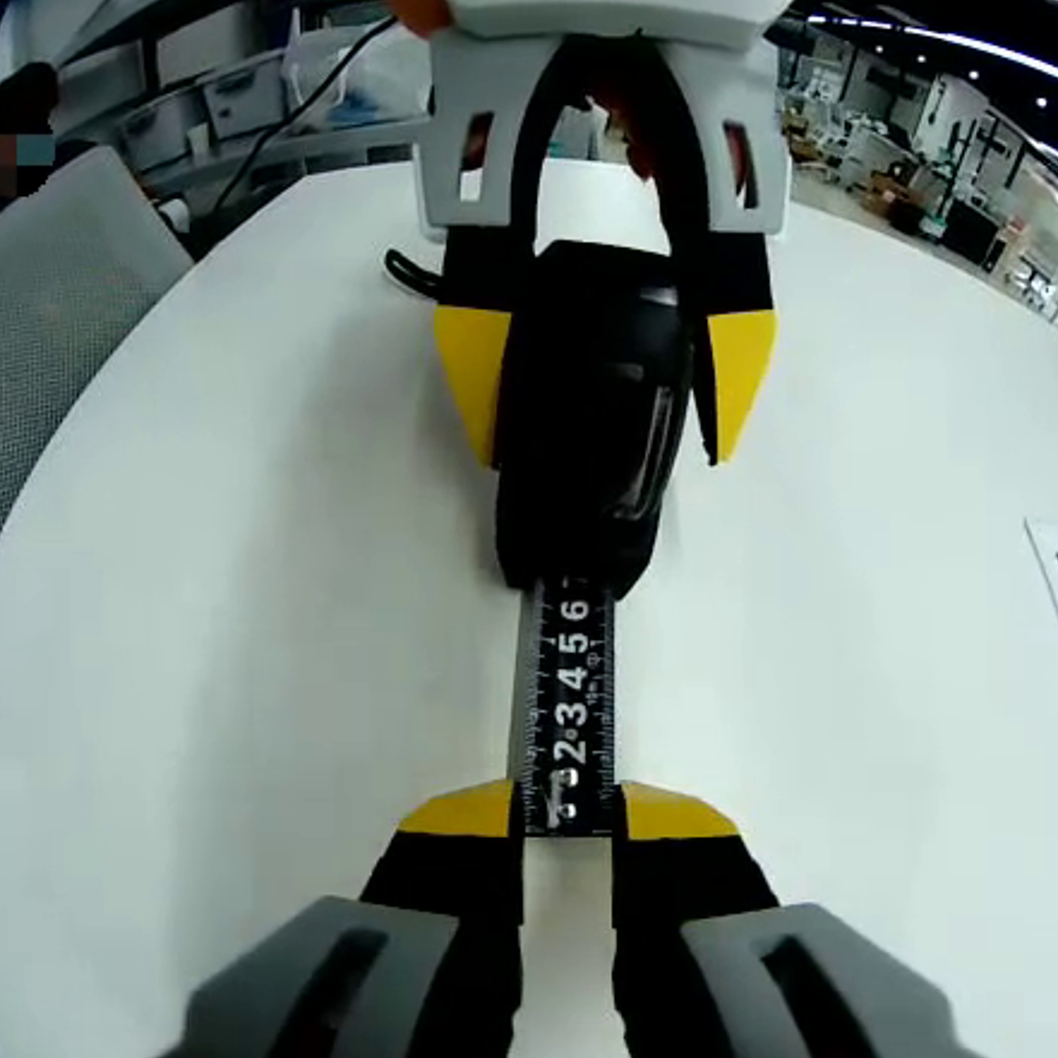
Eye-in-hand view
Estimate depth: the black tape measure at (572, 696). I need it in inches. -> 5.0
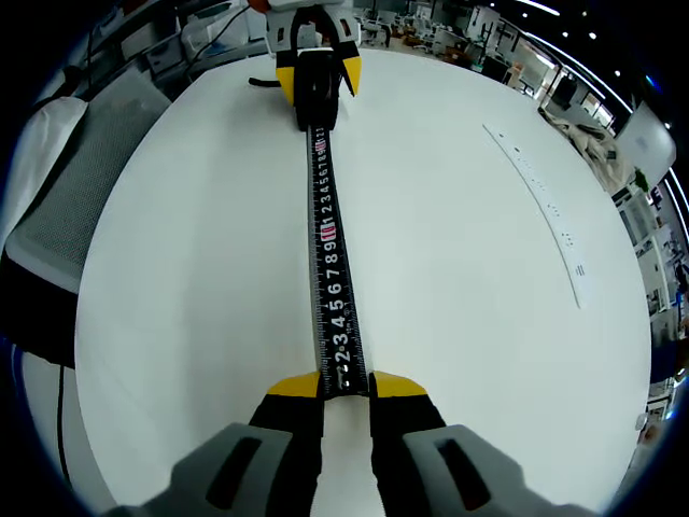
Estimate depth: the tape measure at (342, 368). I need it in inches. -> 4.5
